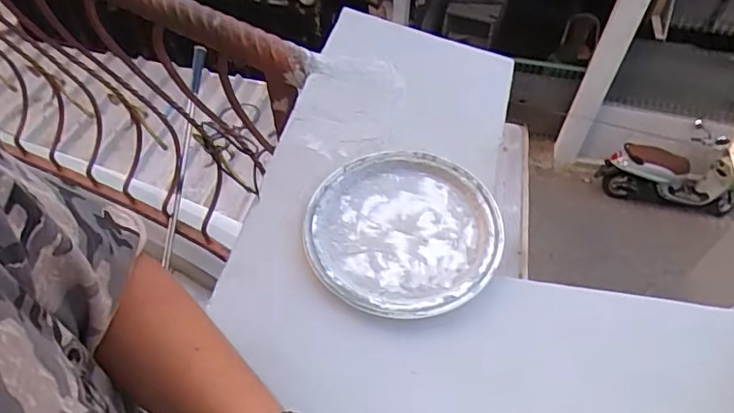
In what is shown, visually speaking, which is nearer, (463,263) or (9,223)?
(9,223)

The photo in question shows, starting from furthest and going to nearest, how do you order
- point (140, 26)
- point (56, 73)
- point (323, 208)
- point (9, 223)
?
1. point (56, 73)
2. point (140, 26)
3. point (323, 208)
4. point (9, 223)

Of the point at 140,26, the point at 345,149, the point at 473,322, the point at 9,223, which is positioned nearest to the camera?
the point at 9,223

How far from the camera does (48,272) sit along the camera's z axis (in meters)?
0.283

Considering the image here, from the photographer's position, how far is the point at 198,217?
1563 millimetres

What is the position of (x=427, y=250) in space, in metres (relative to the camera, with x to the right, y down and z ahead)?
(0.055, 0.039, 0.489)

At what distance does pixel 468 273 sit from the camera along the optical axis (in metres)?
0.471

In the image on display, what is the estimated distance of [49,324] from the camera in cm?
26.4

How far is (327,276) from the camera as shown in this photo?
0.466 m

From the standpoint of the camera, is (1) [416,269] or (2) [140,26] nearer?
(1) [416,269]

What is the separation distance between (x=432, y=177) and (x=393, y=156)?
0.046 m

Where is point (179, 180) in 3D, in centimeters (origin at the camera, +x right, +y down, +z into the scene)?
(-52.0, -7.2, 150.7)

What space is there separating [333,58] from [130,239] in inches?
14.96

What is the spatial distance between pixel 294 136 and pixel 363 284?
0.643ft

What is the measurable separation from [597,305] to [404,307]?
0.157 m

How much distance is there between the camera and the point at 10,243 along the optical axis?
0.840ft

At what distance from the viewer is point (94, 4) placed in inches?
32.69

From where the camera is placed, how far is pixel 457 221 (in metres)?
0.506

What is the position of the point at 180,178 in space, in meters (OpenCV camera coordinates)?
(-0.515, -0.077, 1.501)

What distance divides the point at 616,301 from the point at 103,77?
116.1 cm

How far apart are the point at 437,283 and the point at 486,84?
12.49 inches

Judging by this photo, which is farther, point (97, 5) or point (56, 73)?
point (56, 73)

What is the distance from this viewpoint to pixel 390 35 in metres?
0.660
